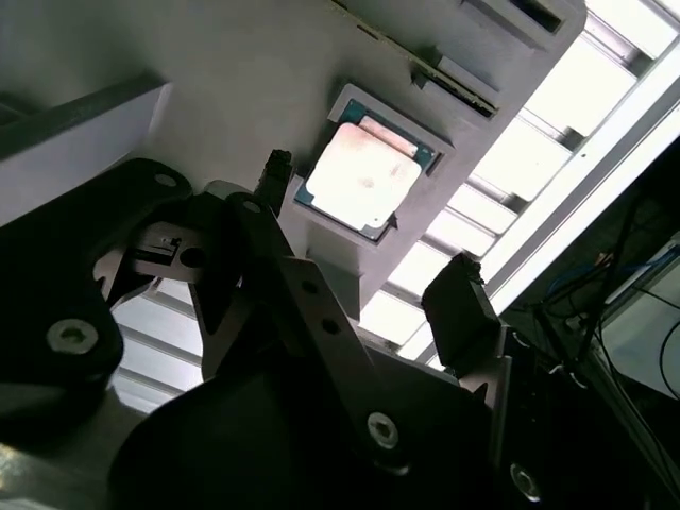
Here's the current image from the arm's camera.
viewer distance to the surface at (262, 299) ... 0.090 metres.
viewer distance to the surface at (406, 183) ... 0.195 metres.
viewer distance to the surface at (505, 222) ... 0.228 metres.
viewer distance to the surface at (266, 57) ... 0.182 metres.
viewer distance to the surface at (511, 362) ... 0.099 metres.
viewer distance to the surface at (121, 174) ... 0.097 metres.
